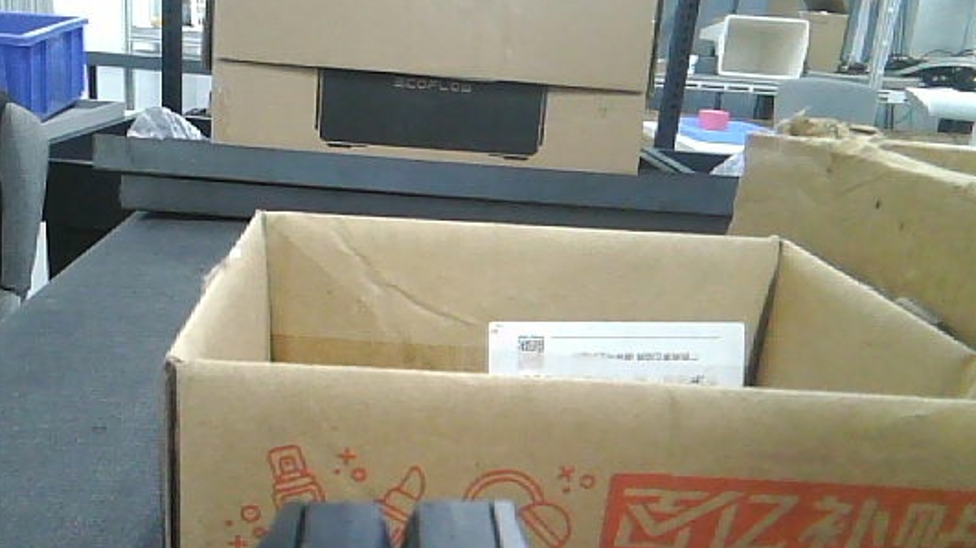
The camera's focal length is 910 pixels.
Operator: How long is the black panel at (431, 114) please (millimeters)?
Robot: about 241 mm
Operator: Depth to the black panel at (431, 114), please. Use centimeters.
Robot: about 97 cm
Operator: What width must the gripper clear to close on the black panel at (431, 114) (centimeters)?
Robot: about 7 cm
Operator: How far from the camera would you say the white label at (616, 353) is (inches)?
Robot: about 14 in
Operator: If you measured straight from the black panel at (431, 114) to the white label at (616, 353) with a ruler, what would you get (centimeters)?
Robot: about 66 cm
